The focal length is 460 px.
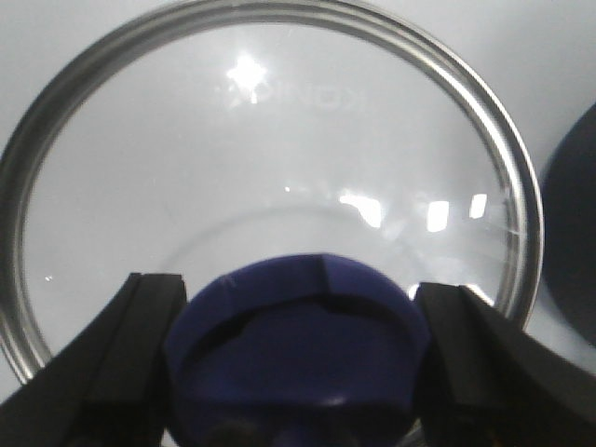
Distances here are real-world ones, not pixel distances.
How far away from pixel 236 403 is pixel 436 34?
209 mm

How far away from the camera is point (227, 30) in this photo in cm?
22.3

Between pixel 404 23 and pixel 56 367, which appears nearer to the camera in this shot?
pixel 56 367

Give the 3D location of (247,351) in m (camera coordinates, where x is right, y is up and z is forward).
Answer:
(-0.010, -0.028, 0.088)

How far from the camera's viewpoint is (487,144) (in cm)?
16.8

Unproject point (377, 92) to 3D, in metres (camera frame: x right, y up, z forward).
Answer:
(0.040, 0.056, 0.234)

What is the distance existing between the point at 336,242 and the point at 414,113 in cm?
7.8

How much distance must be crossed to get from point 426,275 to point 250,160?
10.7 cm

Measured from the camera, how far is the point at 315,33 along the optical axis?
0.745ft

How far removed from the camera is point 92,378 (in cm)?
7.6

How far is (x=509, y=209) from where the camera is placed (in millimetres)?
173

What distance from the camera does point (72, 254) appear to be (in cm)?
22.6

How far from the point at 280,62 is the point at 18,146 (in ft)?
0.403

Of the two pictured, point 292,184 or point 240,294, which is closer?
point 240,294

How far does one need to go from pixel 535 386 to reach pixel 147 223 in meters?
0.192

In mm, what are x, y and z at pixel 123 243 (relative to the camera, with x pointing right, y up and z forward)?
(-87, -20, 228)

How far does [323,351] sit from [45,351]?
0.118m

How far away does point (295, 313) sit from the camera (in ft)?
0.292

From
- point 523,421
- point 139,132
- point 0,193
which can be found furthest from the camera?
point 139,132

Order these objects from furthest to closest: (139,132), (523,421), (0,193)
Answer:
(139,132) → (0,193) → (523,421)

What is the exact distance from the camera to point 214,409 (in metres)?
0.087

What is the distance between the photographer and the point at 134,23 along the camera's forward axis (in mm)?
163

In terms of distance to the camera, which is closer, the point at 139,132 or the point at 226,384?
the point at 226,384
